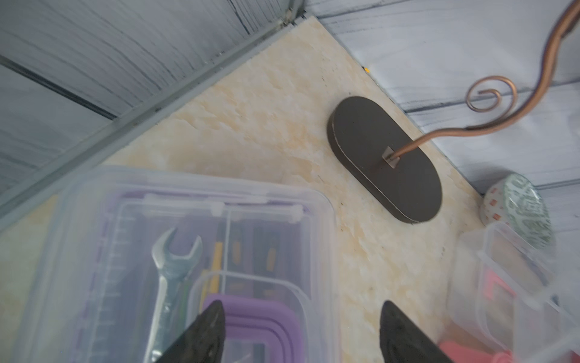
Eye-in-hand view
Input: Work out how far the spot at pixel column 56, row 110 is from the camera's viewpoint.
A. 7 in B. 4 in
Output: A
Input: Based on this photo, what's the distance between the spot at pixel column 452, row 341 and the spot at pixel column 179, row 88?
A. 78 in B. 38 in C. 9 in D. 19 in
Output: D
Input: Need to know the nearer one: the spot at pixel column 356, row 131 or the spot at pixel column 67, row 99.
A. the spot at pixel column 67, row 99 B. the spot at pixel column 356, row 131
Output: A
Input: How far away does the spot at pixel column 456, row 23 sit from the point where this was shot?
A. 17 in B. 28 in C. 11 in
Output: C
